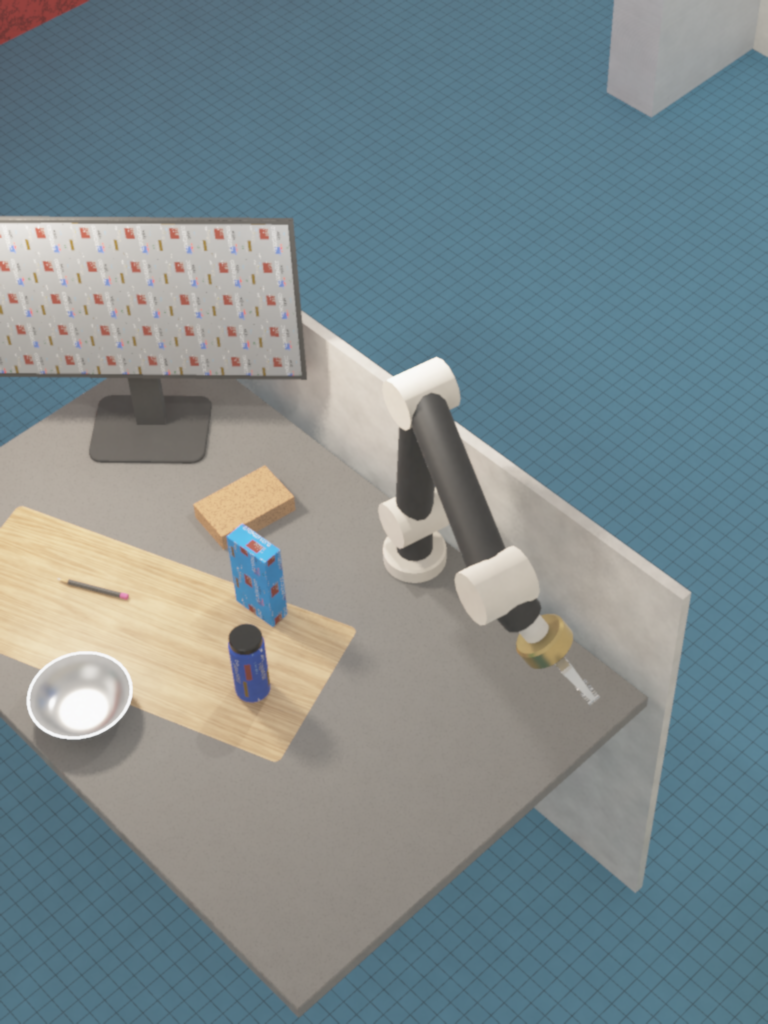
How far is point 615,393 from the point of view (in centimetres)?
442.4

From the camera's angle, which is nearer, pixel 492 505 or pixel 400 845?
pixel 400 845

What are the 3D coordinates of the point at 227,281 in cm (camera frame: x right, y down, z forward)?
(-27.1, -39.9, 309.6)

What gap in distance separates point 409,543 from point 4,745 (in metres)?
1.214

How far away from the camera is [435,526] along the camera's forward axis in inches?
120.90

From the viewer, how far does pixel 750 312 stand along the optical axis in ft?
15.074

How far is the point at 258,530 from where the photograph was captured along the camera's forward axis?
3.236m

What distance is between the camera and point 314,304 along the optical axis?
4662 mm

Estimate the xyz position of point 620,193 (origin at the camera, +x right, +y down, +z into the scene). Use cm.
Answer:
(64.9, -87.4, 491.1)

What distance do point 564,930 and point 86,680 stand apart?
111.3cm

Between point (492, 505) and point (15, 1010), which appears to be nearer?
point (492, 505)

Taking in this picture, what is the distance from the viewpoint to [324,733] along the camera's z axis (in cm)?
295.3

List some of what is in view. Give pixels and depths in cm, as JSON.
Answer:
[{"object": "pencil", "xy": [95, 588], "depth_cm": 315.0}]

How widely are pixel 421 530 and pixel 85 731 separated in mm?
657

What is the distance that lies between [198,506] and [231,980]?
94.0 centimetres

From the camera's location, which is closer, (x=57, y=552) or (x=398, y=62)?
(x=57, y=552)

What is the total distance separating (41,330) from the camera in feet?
10.520

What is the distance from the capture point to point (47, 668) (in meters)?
2.999
